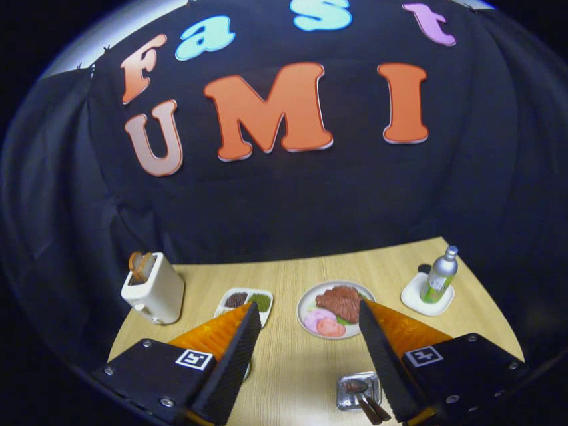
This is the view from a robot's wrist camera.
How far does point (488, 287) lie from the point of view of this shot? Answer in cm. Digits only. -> 60.6
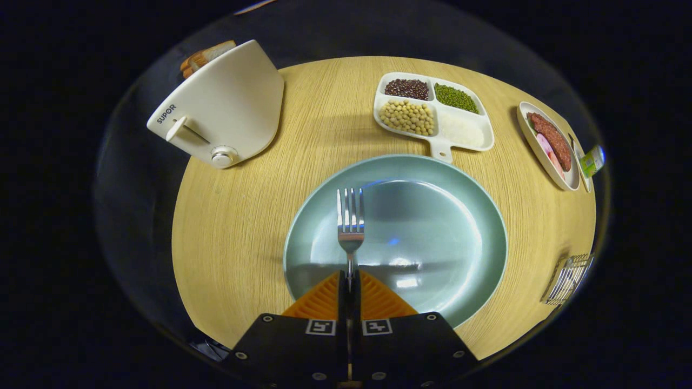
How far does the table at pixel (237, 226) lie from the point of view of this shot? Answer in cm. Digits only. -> 18.1
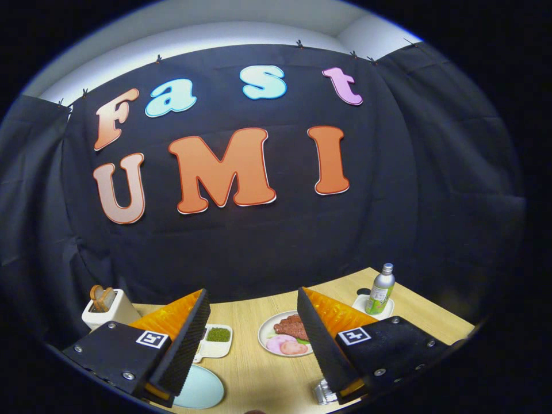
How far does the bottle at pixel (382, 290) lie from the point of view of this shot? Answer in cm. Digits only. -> 38.6
